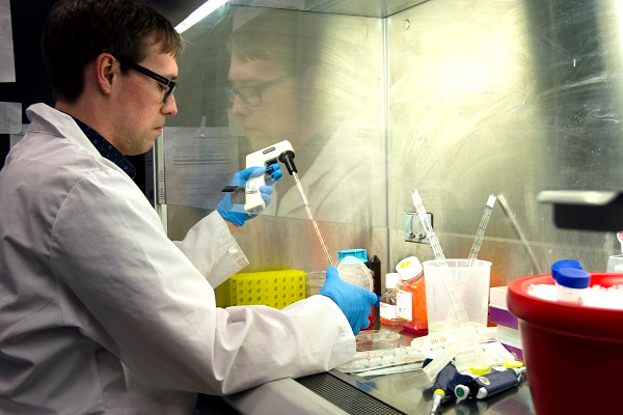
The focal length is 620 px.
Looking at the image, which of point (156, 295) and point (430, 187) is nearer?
point (156, 295)

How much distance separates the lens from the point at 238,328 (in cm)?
119

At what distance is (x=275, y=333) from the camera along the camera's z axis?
120 centimetres

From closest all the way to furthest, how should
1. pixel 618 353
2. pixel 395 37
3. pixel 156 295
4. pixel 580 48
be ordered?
pixel 618 353 < pixel 156 295 < pixel 580 48 < pixel 395 37

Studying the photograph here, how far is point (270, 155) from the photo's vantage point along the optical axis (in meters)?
1.82

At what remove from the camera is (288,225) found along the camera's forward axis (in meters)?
1.99

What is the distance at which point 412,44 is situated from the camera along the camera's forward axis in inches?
77.8

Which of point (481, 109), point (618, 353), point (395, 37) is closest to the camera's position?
point (618, 353)

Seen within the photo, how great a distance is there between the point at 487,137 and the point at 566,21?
368mm

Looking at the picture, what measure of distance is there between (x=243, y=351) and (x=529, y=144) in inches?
35.7

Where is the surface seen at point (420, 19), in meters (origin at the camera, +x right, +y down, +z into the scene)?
(0.34, -0.60, 1.94)

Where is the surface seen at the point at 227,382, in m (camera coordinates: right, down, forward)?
(-0.16, 0.33, 1.15)

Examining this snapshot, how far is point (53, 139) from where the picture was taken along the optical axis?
124 centimetres

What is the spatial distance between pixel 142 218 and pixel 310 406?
17.6 inches

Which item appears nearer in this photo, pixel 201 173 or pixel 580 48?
pixel 580 48

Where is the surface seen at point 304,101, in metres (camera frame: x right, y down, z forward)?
(-0.02, -0.35, 2.02)

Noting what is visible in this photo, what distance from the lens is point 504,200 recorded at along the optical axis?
1.65m

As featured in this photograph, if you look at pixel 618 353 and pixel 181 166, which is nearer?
pixel 618 353

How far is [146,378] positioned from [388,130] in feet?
4.12

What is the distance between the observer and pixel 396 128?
207cm

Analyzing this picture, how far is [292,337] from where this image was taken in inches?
47.8

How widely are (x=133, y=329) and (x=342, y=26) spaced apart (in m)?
1.33

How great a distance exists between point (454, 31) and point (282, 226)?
2.60 ft
